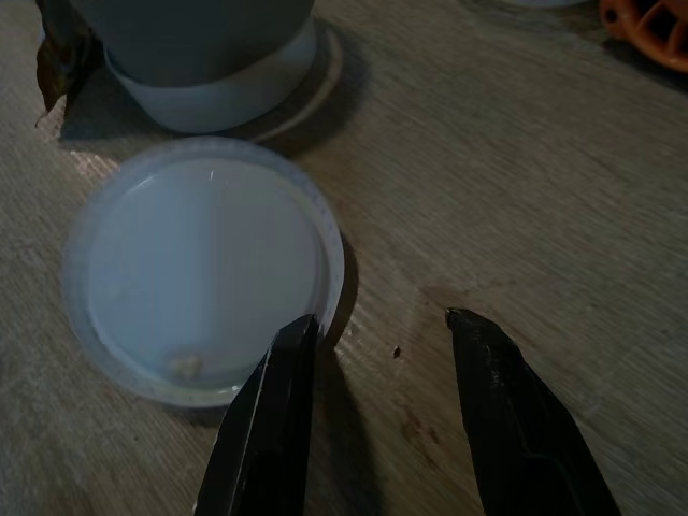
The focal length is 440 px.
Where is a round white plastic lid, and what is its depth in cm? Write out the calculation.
Location: (209, 244)
Edge pixels: (85, 348), (312, 183)
Span in the image = √((312 − 85)² + (348 − 183)²) = 281 px
Actual span ≈ 8.0 cm
Depth = focal length × actual span ÷ span in the image = 440 × 8.0 ÷ 281 = 12.5 cm
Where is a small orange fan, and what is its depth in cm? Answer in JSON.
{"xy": [653, 26], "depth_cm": 13.5}
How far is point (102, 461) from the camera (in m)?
0.116
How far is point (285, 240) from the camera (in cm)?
12.6
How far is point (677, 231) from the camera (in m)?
0.119
